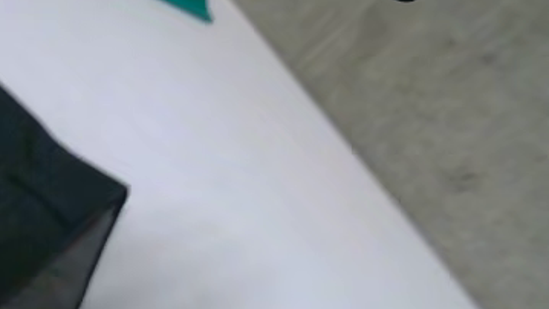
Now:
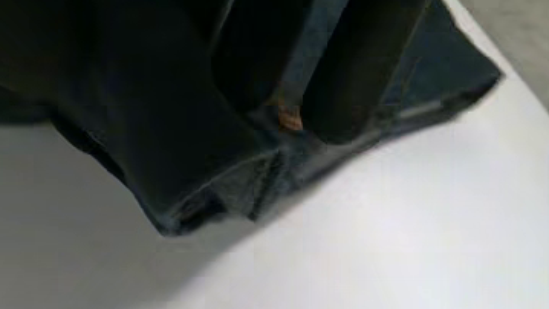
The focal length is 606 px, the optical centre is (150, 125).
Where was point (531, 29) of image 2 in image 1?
[446, 219]
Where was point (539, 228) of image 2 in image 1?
out of view
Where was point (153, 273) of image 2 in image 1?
out of view
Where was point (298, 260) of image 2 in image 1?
out of view
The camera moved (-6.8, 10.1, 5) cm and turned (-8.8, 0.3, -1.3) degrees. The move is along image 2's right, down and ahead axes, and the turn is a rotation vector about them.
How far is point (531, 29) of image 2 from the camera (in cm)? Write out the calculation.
Match in image 1: (446, 219)
Lens distortion: small
Without the rotation = (446, 219) rotated by (8.8, -0.3, 1.3) degrees = (437, 132)
Parallax in y = 132 - 29 = 103 px
Pixels from centre = 132 - 125 = 7 px
Depth = (focal length * move down - pixels from centre * move ahead) / parallax = (606 * 10.1 - 7 * 5) / 103 = (6120.6 - 35) / 103 = 6085.6 / 103 = 59.1 cm
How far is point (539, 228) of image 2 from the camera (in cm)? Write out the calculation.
Match in image 1: out of view, so can't triangulate
Depth by eye ≈ 39.3 cm
